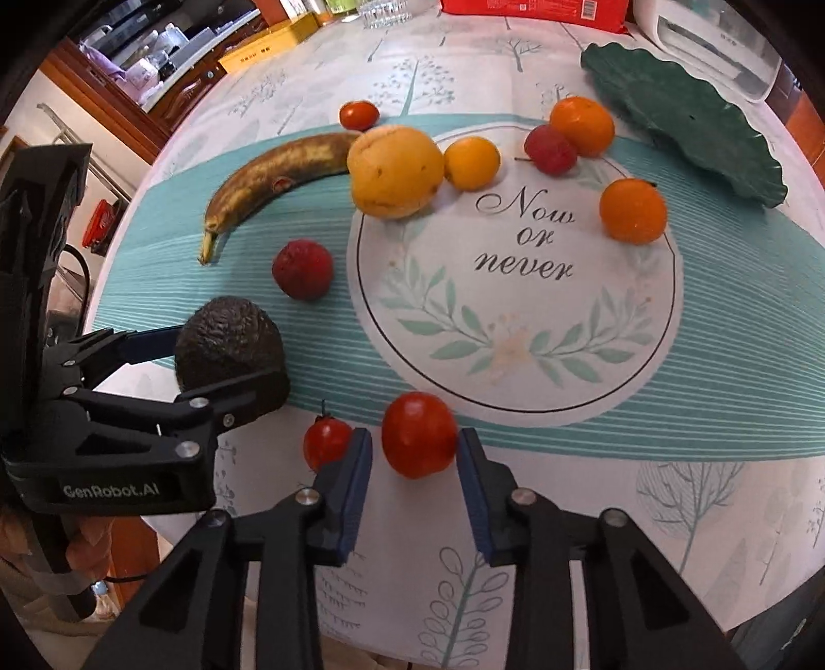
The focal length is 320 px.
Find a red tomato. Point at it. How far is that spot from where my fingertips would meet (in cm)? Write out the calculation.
Where the fingertips would meet: pixel (416, 441), depth ≈ 12.9 cm
Red tomato: pixel (419, 434), depth ≈ 12.1 cm
Forward = object depth − fingertip depth = 12.1 − 12.9 = -0.8 cm
Right of the fingertips ≈ 0.1 cm
Down from the fingertips ≈ -0.5 cm
Total distance = √(forward² + right² + down²) = √((-0.8)² + 0.1² + (-0.5)²) = 0.9 cm
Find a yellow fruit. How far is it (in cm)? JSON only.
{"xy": [395, 172], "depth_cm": 13.4}
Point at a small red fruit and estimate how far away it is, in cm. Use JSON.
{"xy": [549, 150], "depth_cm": 14.2}
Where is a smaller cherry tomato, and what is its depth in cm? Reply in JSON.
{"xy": [326, 440], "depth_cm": 13.4}
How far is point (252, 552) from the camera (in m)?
0.062
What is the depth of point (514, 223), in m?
0.161
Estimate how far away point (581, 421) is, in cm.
13.3
